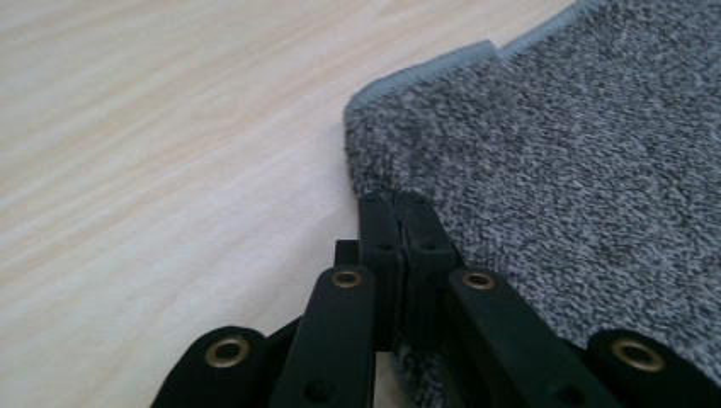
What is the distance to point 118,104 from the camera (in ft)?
0.45

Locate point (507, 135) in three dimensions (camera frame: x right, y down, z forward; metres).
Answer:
(0.046, -0.022, 0.115)

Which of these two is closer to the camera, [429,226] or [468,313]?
[468,313]

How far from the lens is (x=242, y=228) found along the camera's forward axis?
0.392 ft

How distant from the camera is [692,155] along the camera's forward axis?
0.359 feet

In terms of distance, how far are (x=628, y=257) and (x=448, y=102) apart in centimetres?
6.7

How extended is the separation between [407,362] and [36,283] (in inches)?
4.57

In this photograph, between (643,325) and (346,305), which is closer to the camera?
(346,305)

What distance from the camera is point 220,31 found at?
15.1 cm

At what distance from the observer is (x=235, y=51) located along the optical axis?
0.15m

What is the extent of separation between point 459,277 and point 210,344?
0.05 metres

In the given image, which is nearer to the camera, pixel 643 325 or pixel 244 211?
pixel 643 325

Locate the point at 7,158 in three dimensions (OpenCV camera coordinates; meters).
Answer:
(-0.126, -0.016, 0.130)

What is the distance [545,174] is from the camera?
10.7 cm

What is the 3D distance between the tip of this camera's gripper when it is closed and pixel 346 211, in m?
0.02

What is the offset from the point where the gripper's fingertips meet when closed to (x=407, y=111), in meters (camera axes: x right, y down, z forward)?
(0.005, -0.037, 0.003)

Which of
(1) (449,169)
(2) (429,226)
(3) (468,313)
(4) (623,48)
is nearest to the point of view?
(3) (468,313)

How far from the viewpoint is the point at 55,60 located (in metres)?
0.15

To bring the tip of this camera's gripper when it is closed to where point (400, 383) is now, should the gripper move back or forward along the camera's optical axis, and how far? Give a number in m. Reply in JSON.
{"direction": "back", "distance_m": 0.029}

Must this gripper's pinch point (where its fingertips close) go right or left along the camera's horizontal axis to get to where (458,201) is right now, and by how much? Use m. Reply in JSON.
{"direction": "right", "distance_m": 0.018}

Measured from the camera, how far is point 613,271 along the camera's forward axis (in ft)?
0.31

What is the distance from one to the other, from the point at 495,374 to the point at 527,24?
14.4 centimetres

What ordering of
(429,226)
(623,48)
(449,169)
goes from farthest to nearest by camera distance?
1. (623,48)
2. (449,169)
3. (429,226)

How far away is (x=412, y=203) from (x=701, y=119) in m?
0.10

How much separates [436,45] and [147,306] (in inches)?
5.44

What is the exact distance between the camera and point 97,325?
0.11m

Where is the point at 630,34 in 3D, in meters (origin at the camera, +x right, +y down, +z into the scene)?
(0.102, -0.064, 0.139)
